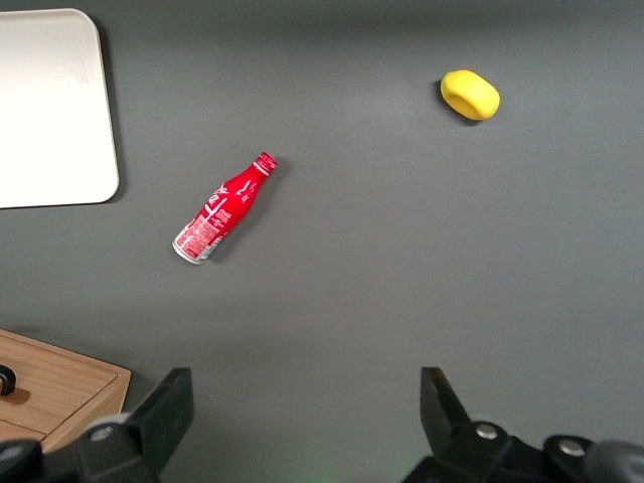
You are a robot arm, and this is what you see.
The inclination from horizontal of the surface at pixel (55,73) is 1 degree.
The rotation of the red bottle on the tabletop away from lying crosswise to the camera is 47 degrees.
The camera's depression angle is 82 degrees.
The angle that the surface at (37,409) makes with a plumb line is 15 degrees.
